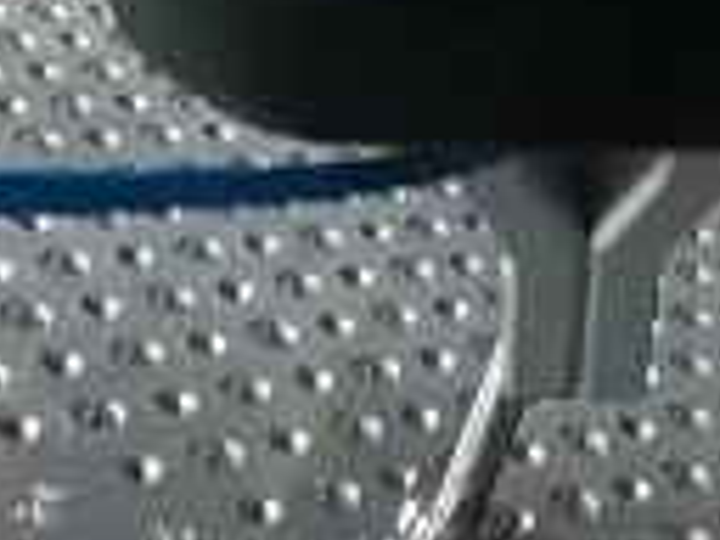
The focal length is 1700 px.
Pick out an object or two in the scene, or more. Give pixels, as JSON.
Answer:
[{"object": "forked clip", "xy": [610, 278]}]

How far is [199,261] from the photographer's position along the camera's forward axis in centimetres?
33.1

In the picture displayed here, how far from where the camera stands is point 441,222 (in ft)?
1.21

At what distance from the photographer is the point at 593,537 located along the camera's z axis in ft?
0.94

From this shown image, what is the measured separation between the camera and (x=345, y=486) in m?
0.28

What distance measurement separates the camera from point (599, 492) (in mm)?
297

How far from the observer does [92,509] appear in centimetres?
25.8

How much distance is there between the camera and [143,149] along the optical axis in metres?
0.36

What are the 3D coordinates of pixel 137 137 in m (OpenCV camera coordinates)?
(-0.046, -0.028, 0.361)

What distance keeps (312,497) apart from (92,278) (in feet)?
0.21

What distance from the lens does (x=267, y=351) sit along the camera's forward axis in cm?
30.7

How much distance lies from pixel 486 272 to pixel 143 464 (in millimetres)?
106

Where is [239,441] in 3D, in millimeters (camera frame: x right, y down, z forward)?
(-20, 28, 282)
